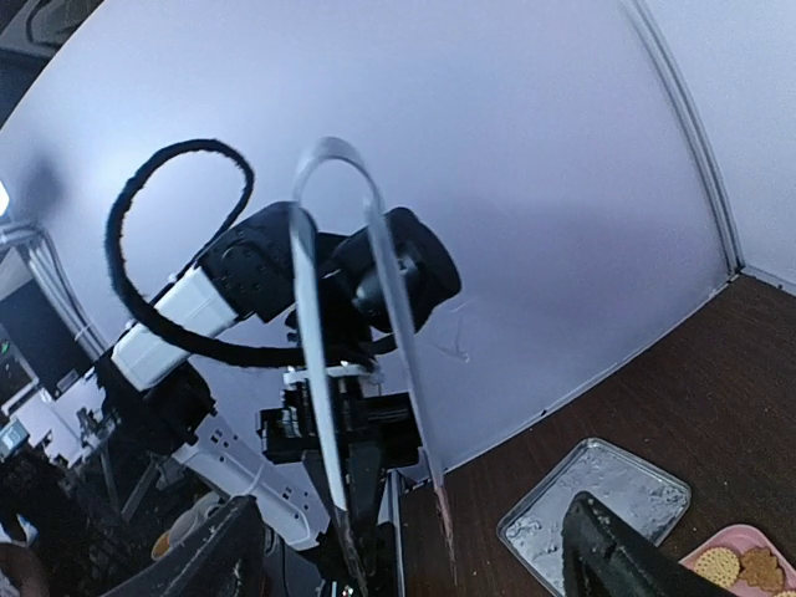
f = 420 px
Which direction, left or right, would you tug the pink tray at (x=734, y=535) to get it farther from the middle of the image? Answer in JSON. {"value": "right"}
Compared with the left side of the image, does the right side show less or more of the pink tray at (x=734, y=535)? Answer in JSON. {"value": "more"}
